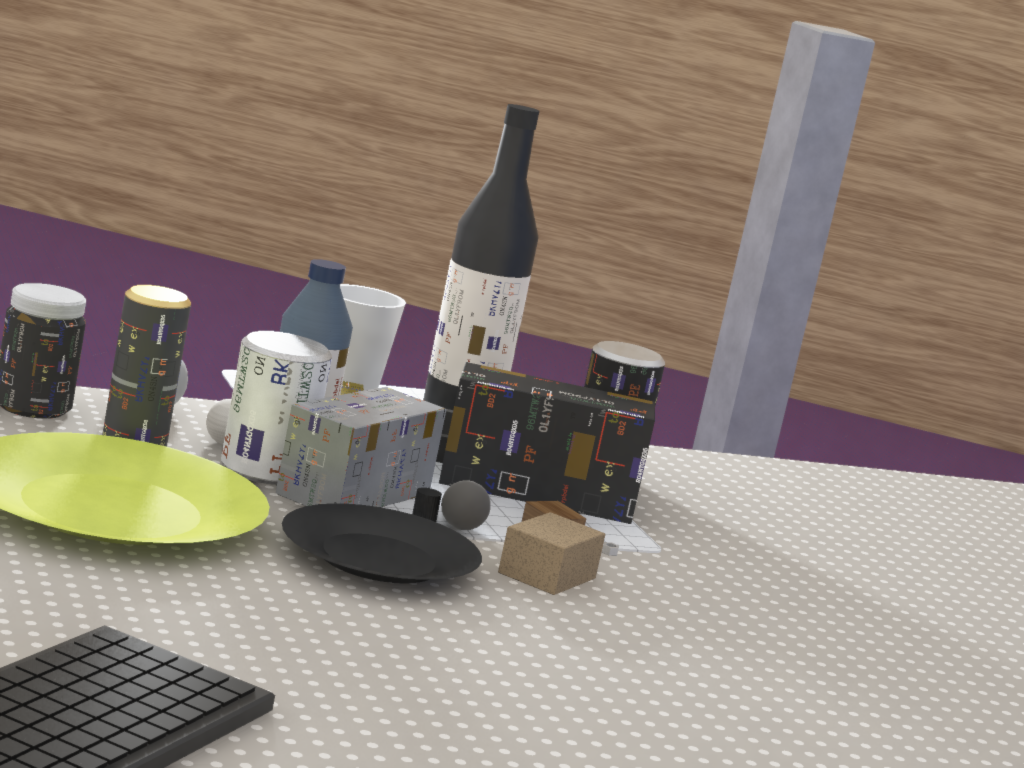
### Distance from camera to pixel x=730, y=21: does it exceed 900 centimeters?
No.

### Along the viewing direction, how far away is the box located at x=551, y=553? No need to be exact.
Maybe 162 centimeters.

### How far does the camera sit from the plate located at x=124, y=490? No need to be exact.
The camera is 165 centimeters from the plate located at x=124, y=490.

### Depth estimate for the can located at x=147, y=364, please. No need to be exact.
Roughly 171 centimeters from the viewpoint.

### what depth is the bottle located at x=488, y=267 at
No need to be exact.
It's roughly 197 centimeters from the lens.

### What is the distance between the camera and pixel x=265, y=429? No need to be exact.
Close to 172 centimeters.

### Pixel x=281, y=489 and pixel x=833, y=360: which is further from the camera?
Pixel x=833, y=360 is further away.

